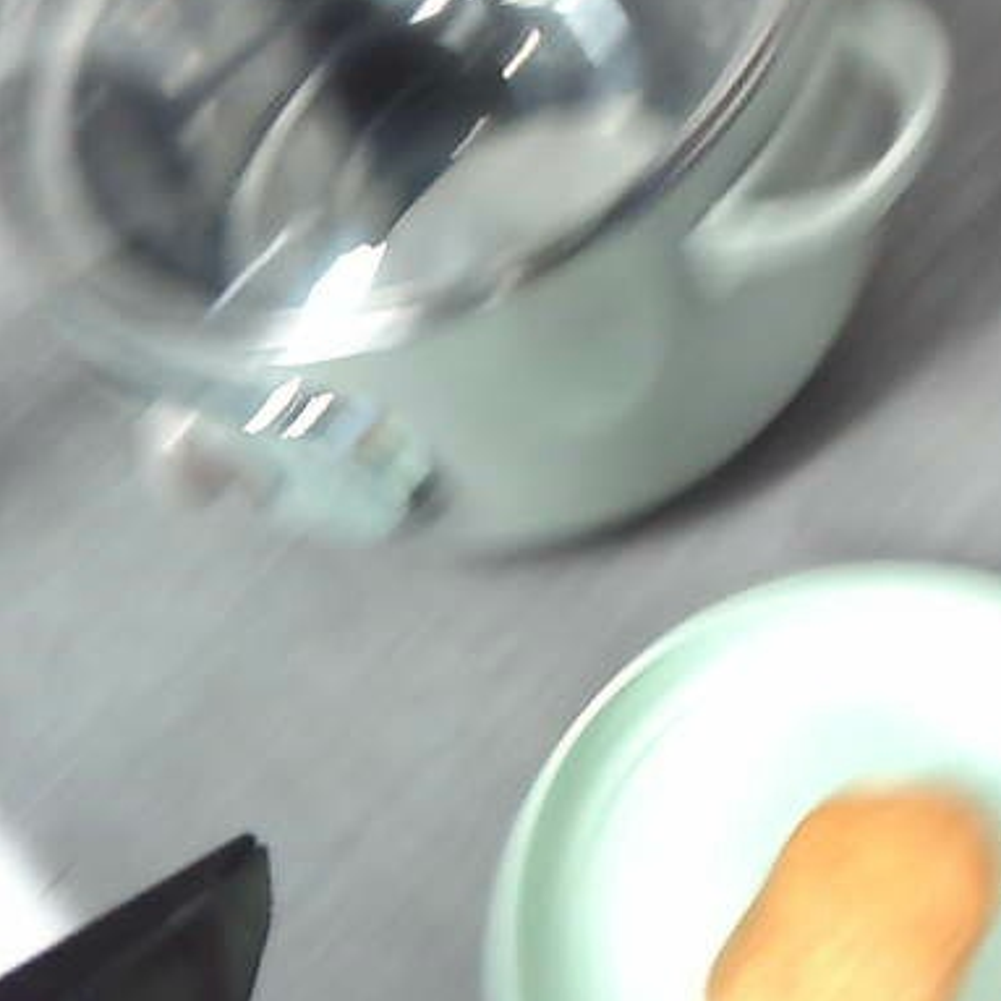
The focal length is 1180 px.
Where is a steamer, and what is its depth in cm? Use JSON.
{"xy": [573, 356], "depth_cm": 28.8}
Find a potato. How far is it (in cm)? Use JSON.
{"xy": [855, 944], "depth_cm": 26.6}
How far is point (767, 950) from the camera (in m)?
0.273
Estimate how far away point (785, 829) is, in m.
0.334
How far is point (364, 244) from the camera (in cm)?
42.0
